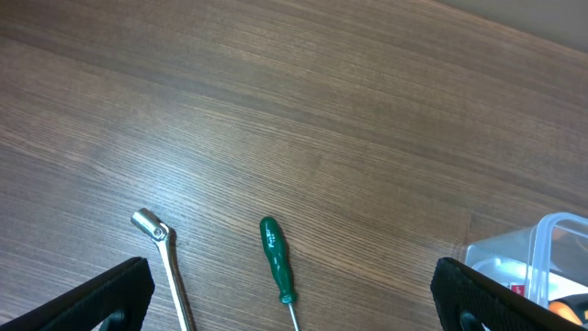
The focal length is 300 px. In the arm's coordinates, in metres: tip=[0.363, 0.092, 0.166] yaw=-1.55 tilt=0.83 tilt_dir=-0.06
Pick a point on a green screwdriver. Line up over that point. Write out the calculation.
Green screwdriver: at (272, 238)
Going straight down, the gripper lands at: (275, 278)
Offset right in the image ≈ -0.004 m
Offset up in the image ≈ 0.032 m
Image right, in the arm's axes = (cos(yaw), sin(yaw)) = (cos(-1.55), sin(-1.55)) = (0.021, -1.000)
Image up, in the arm's axes = (-sin(yaw), cos(yaw)) = (1.000, 0.021)
Move = offset right × image right + offset up × image up = -0.004 × (0.021, -1.000) + 0.032 × (1.000, 0.021) = (0.032, 0.005) m
Goal = tip + move = (0.363, 0.092) + (0.032, 0.005) = (0.395, 0.097) m
Distance to move = √(0.032² + 0.005²) = 0.032 m
Already lined up (within 0.02 m)? 0.032 ≥ 0.02, so no
